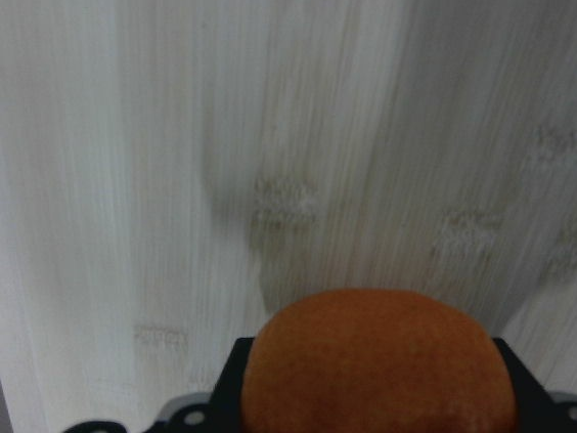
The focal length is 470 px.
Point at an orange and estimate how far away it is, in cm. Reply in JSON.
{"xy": [362, 360], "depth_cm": 11.6}
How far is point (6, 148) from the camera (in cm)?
13.8
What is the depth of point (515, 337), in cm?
16.8
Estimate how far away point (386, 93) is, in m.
0.128
